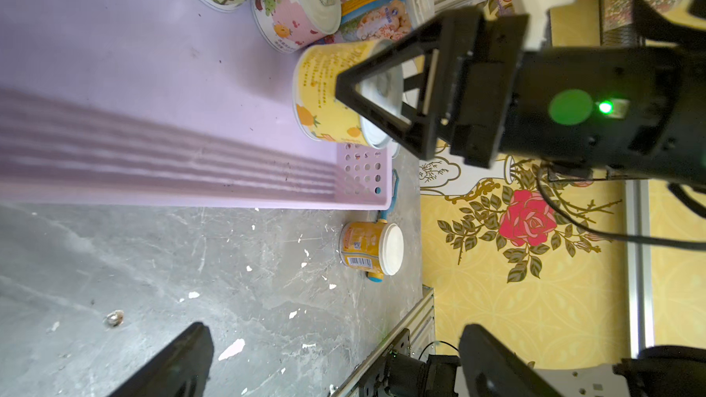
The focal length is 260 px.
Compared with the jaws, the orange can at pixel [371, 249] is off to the right.
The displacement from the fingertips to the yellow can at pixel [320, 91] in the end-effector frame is 8 mm left, 61 mm up and 143 mm forward.
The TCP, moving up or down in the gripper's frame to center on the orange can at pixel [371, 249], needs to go 139 mm down.
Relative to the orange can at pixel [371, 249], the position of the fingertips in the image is lower.
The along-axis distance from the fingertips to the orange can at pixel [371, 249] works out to 219 mm.
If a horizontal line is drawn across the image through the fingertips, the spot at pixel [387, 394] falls below it.
